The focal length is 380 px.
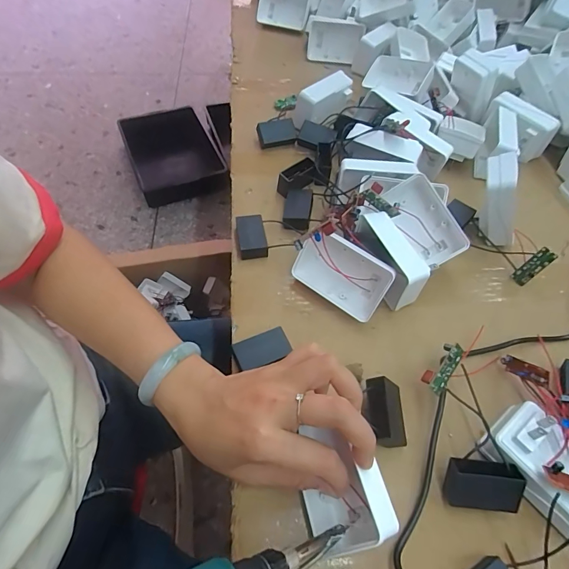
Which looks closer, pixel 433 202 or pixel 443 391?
pixel 443 391

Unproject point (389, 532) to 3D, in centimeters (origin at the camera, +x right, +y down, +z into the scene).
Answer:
(6.4, 15.1, 22.9)

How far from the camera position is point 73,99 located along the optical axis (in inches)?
72.10

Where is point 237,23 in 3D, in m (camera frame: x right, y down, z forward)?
(-0.094, -0.515, 0.755)

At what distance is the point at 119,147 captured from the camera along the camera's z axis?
1.647 m

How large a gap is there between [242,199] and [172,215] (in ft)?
3.505

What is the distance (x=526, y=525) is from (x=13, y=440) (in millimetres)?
366

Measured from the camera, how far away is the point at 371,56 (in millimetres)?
606

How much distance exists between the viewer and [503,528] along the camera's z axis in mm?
275

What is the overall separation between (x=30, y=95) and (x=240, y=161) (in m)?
1.953

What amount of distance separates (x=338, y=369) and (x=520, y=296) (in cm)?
26.5

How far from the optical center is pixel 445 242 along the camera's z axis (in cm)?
38.8

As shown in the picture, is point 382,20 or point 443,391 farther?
point 382,20

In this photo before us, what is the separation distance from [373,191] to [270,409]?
231mm

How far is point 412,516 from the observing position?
0.277 metres

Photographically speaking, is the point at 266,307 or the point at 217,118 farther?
the point at 217,118

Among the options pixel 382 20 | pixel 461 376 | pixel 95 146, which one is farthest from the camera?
pixel 95 146

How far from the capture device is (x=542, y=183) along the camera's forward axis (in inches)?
19.99

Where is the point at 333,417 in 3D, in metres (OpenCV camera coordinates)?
(0.029, 0.080, 0.226)

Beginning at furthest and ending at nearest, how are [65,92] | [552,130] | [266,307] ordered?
1. [65,92]
2. [552,130]
3. [266,307]

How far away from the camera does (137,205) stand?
58.52 inches

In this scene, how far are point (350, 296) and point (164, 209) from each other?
1.241 m

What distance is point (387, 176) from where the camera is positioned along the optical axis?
410 millimetres
